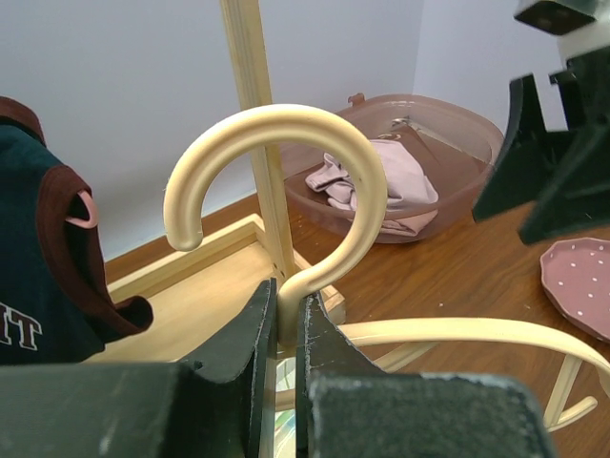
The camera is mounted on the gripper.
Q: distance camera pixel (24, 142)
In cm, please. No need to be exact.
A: 19
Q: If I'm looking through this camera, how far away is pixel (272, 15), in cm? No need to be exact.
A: 63
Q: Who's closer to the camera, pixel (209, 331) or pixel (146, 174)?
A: pixel (209, 331)
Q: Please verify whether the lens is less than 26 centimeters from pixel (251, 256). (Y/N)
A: N
